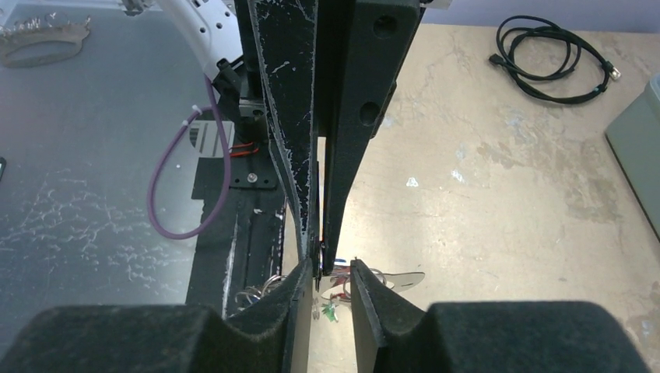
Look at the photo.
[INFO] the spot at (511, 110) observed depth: 21.8 in
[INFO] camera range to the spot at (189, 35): 14.4 in
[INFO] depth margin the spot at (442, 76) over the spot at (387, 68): 18.1 in
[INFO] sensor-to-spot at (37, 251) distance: 16.6 in
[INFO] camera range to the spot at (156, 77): 21.5 in
